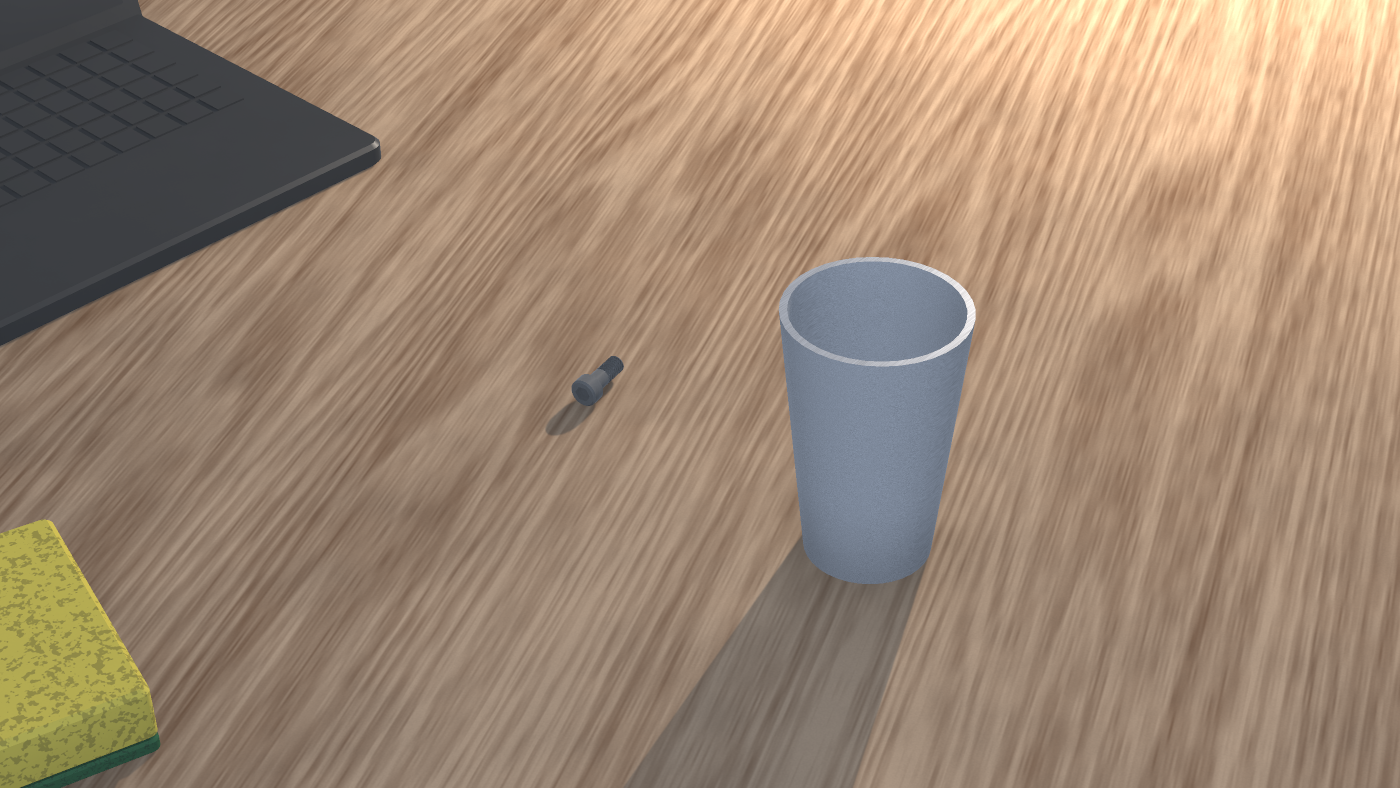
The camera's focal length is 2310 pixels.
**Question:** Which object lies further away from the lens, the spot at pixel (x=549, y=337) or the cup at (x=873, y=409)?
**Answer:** the spot at pixel (x=549, y=337)

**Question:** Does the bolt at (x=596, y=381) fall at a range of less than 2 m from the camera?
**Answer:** yes

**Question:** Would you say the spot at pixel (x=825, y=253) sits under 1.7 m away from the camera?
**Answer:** yes

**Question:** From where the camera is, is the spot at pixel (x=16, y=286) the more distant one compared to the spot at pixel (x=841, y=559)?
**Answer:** yes

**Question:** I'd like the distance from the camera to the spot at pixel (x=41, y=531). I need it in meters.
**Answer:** 0.861 m

